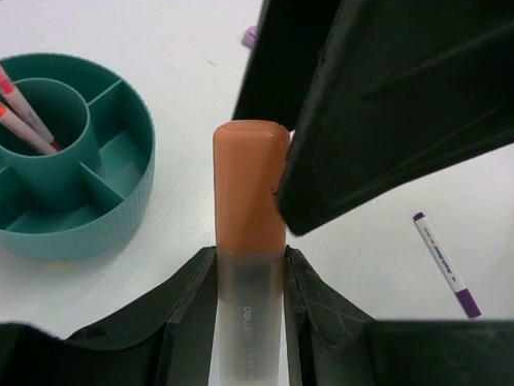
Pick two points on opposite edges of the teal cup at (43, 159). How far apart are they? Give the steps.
Physical size ≈ 15.7 cm
Edge pixels: (43, 54), (43, 259)
Apparent size = 259 − 54 = 205 px
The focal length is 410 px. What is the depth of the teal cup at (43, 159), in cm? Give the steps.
Depth = focal length × physical size / apparent size = 410 × 15.7 / 205 = 31.4 cm
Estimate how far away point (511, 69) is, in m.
0.09
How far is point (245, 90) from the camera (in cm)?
14.8
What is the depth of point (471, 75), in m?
0.09
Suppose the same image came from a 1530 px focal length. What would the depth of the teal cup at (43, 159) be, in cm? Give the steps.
Depth = focal length × physical size / apparent size = 1530 × 15.7 / 205 = 117.2 cm
